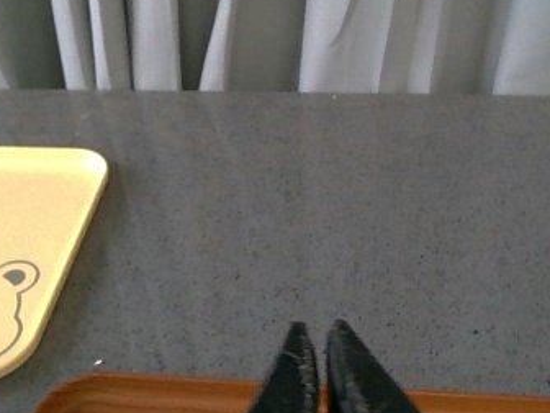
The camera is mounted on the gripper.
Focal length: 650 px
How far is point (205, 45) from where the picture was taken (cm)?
The camera is 61.3 cm from point (205, 45).

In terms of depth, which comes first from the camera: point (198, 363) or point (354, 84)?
Pretty sure it's point (198, 363).

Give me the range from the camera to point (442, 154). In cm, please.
Close to 53.3 cm.

